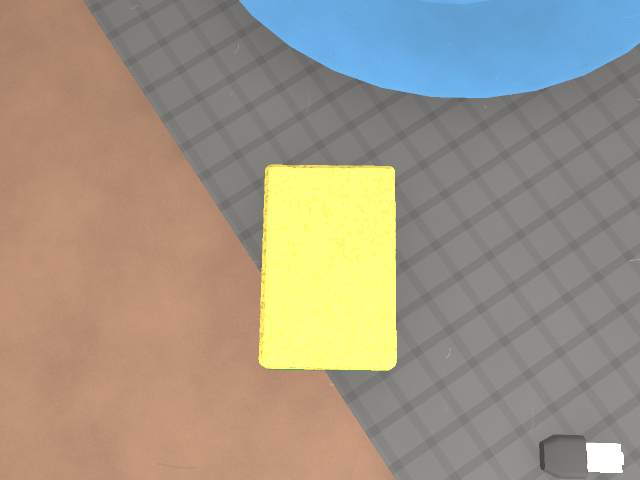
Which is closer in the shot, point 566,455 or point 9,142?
point 566,455

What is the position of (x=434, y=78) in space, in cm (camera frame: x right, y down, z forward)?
(5.2, -7.4, 34.0)

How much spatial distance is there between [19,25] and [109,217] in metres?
0.11

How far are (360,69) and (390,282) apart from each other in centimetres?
10.0

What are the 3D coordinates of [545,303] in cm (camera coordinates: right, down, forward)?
(10.1, 2.9, 33.4)

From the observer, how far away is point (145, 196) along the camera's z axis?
350 mm

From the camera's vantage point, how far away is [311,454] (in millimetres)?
322

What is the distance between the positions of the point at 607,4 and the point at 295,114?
0.513ft

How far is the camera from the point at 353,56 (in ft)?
1.13

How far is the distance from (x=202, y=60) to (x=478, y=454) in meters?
0.22

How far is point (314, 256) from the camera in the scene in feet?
1.03

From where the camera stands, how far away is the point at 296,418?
12.84 inches

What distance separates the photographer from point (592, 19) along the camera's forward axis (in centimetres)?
35.0

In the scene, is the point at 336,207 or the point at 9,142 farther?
the point at 9,142

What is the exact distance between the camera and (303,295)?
0.31 meters

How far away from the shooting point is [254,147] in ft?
1.16

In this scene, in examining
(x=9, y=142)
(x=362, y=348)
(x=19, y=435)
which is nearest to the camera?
(x=362, y=348)

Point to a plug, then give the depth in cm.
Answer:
(578,457), 30.8 cm
